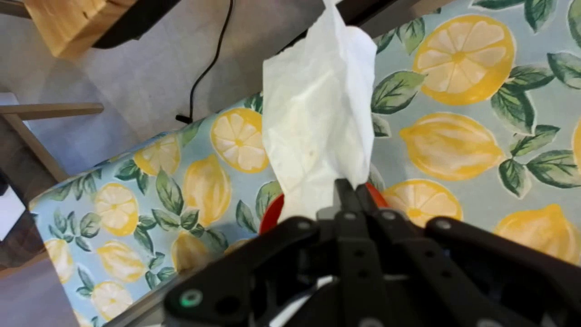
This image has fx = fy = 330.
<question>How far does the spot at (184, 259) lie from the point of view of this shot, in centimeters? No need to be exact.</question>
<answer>44 centimeters</answer>
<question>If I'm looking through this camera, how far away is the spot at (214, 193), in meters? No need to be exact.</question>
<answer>0.40 meters</answer>
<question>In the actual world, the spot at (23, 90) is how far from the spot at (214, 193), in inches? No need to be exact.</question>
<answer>65 inches</answer>
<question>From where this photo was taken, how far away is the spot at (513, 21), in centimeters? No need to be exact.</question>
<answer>27 centimeters</answer>
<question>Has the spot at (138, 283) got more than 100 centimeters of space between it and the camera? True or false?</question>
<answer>false</answer>
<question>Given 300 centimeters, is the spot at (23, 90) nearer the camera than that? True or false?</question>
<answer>true</answer>
